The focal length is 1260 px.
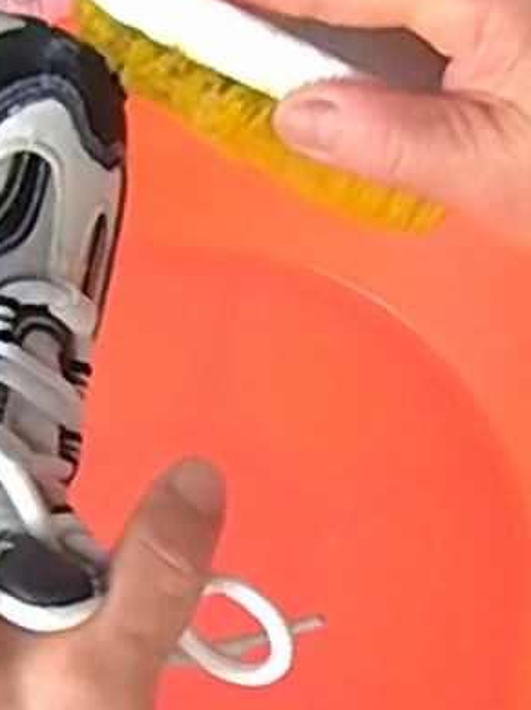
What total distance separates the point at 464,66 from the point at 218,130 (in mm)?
64

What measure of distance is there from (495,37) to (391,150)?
0.034m

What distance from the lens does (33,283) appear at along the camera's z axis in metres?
0.293

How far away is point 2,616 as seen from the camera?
25.2 cm

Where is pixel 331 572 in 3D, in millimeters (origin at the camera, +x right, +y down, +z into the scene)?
(38, 125, 719)

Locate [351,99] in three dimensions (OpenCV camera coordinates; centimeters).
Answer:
(2.0, -6.1, 31.4)

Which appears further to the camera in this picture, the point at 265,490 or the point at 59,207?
the point at 265,490

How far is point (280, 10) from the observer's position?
313mm

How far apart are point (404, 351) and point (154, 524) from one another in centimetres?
49.1

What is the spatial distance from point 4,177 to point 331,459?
18.65 inches

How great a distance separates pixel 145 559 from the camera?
0.262 m

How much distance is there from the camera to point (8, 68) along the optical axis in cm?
29.9

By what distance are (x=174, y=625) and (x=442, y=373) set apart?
0.491 metres

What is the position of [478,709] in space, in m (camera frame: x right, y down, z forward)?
(0.111, 0.185, 0.655)

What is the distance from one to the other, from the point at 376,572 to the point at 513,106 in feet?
1.456

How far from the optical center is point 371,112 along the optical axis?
12.29 inches

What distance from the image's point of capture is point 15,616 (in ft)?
0.829

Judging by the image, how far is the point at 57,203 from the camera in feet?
1.004

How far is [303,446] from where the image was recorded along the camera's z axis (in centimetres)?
75.5
